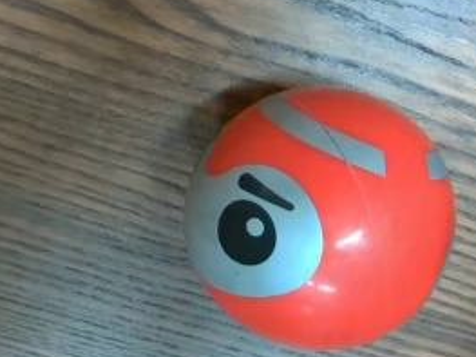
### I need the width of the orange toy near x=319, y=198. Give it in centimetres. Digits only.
5.3

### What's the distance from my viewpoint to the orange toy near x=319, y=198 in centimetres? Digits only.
10.7

